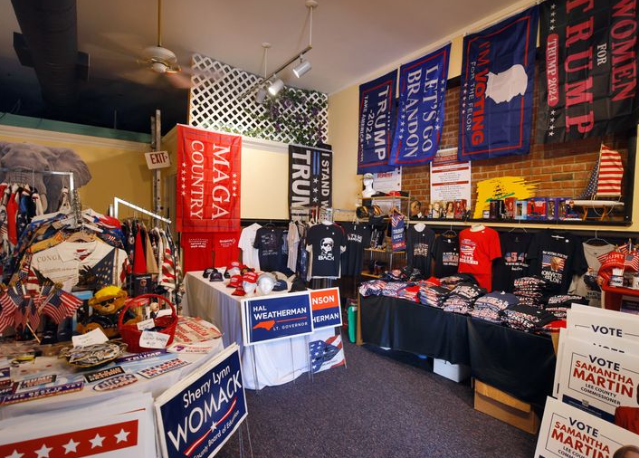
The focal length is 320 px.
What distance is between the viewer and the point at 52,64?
3.27 metres

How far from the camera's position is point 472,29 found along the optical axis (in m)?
3.37

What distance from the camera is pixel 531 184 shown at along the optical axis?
294 centimetres

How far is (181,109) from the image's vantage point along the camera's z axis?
650cm

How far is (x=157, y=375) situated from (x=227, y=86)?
4170 mm

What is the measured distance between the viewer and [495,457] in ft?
6.07

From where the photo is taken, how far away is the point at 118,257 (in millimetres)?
2056

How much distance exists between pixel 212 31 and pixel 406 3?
2.11 meters

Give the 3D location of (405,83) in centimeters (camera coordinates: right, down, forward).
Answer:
(107, -179, 400)

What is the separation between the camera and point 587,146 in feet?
8.59

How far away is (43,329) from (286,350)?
5.38ft

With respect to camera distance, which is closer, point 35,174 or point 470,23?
point 470,23

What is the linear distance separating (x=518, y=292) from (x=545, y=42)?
2184 millimetres

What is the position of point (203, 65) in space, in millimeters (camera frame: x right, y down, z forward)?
(-1517, -2132, 4297)

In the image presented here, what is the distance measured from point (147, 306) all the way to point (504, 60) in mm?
3646

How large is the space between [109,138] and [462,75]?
5.40 metres

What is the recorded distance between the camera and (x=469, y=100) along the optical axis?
334cm

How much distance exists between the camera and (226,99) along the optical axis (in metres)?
4.52

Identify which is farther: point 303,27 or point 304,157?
point 304,157

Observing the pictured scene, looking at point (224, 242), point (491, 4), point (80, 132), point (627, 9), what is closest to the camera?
point (627, 9)

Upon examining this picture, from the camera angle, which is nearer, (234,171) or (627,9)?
(627,9)

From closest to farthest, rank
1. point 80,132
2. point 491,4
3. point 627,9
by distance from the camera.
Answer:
point 627,9 < point 491,4 < point 80,132

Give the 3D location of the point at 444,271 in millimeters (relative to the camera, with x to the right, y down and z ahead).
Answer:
(1335, 451, 3380)
